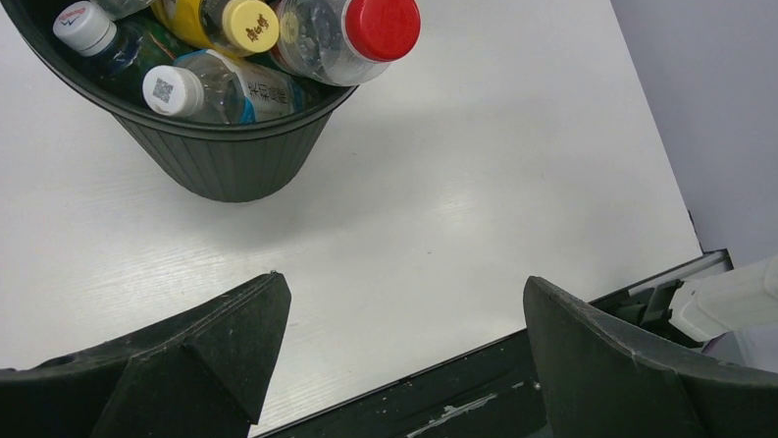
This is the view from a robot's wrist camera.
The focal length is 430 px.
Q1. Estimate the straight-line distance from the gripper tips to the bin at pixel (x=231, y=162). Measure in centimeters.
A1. Around 25.2 cm.

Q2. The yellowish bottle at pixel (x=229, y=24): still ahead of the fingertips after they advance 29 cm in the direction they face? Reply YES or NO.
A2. NO.

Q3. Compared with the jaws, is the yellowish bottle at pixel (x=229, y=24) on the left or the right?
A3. Left.

